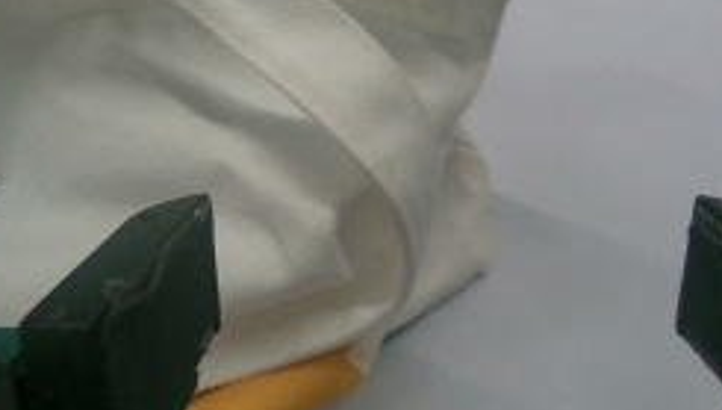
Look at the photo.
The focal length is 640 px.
Taking the spot at pixel <104, 281> as the reference, the spot at pixel <278, 266> is farther away by 8.9 centimeters.
In camera coordinates, the spot at pixel <305, 54> has a depth of 14.7 centimeters.
Measured point to point, the spot at pixel <655, 255> and the spot at pixel <361, 237> are 12.0 centimeters apart.
The camera is separated from the spot at pixel <310, 110> by 14.2 centimeters.
The photo places the spot at pixel <361, 237> at a depth of 16.1 centimeters.
